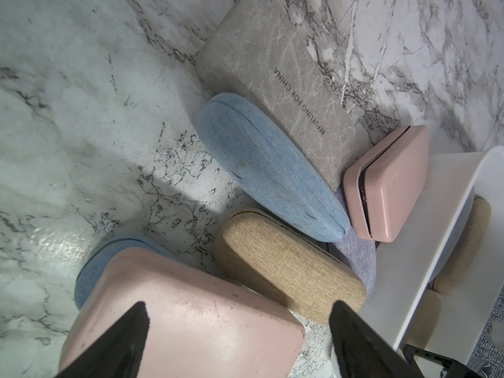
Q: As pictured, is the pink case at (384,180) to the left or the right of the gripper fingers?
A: Right
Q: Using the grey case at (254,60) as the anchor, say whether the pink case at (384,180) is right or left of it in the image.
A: Right
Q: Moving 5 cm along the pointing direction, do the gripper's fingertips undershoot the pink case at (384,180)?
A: Yes
